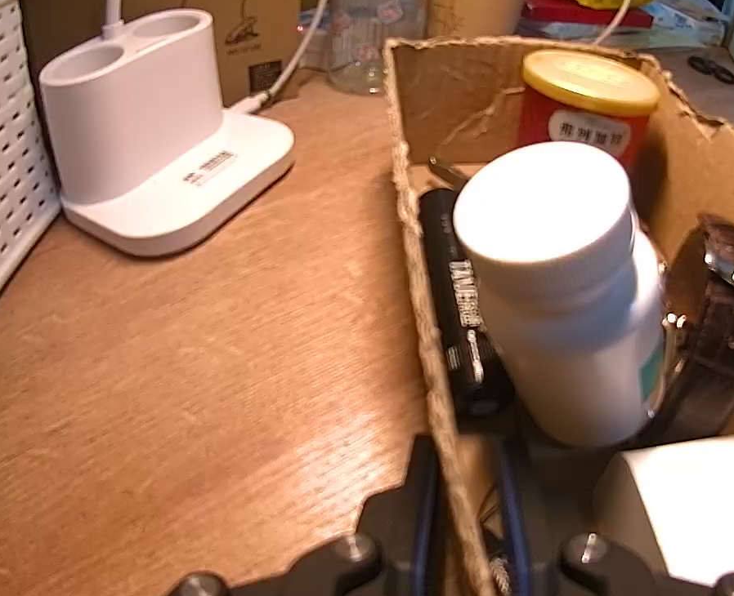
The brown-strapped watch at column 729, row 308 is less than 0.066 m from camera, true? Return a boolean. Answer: False
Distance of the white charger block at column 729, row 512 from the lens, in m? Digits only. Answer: 0.086
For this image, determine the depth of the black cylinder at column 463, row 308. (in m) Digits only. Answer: 0.146
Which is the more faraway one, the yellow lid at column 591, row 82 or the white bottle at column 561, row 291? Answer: yellow lid
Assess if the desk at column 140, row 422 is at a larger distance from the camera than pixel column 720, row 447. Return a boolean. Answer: True
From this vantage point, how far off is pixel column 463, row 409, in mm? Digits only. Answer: 138
